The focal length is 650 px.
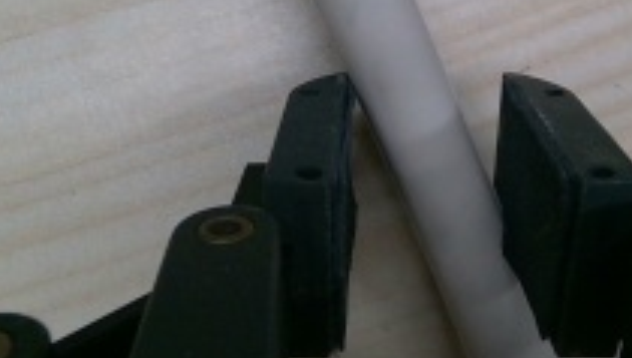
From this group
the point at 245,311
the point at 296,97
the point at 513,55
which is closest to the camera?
the point at 245,311

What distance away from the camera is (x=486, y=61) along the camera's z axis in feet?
0.368

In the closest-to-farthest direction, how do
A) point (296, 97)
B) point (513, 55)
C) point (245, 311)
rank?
1. point (245, 311)
2. point (296, 97)
3. point (513, 55)

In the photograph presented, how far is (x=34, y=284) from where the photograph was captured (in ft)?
0.376

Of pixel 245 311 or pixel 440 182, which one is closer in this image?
pixel 245 311

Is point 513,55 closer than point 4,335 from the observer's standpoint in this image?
No

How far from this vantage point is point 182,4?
4.56 inches

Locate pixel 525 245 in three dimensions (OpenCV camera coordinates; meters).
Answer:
(0.028, 0.009, 0.086)

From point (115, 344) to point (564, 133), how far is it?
0.057 meters

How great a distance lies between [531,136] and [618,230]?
0.016 m

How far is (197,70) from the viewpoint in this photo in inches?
4.53

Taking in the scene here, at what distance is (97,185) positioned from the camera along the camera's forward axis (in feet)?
0.377

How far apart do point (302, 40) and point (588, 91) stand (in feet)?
0.169

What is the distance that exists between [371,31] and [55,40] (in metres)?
0.058

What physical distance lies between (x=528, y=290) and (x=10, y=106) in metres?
0.090

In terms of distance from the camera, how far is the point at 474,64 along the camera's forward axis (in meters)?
0.112

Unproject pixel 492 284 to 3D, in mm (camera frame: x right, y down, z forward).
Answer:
(25, 15, 91)

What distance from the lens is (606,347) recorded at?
0.260 ft

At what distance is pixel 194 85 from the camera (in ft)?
0.377

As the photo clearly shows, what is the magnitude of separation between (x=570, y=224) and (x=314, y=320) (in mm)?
32

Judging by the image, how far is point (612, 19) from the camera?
0.111m

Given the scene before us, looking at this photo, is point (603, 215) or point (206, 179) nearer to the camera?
point (603, 215)

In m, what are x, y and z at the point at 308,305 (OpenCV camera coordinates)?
(-0.001, 0.015, 0.078)
